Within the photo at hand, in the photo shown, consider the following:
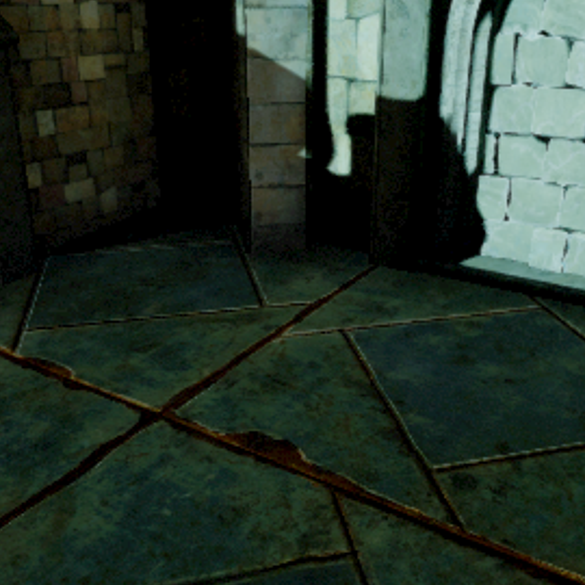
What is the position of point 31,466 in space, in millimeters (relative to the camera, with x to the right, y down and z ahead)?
(-1803, 1199, 4890)

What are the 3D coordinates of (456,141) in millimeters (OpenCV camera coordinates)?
(1849, -1707, 7712)

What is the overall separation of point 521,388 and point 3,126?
230 inches

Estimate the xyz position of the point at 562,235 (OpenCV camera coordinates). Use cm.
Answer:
(304, -66, 770)

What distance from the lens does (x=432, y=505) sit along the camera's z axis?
177 inches

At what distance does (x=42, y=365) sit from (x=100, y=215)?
11.8 ft

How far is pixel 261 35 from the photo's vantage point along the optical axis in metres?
7.80

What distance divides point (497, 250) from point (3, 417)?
5.67m

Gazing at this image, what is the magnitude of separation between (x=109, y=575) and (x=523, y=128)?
243 inches

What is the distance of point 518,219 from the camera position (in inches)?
315

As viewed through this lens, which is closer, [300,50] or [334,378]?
[334,378]

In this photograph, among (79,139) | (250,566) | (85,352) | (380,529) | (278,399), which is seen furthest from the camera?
(79,139)

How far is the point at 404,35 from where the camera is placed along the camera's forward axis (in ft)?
23.8

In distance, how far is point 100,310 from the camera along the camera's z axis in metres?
7.23

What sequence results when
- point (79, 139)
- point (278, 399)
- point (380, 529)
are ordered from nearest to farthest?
point (380, 529) < point (278, 399) < point (79, 139)

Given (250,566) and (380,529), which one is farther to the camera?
(380,529)

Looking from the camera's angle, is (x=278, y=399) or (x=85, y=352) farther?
(x=85, y=352)

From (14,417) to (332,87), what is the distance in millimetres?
5152

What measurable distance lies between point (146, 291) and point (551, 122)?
4787 mm

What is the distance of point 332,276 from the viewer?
8075mm

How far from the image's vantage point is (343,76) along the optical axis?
8127 millimetres

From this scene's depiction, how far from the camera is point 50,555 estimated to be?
13.5 feet

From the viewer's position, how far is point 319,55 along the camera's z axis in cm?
820
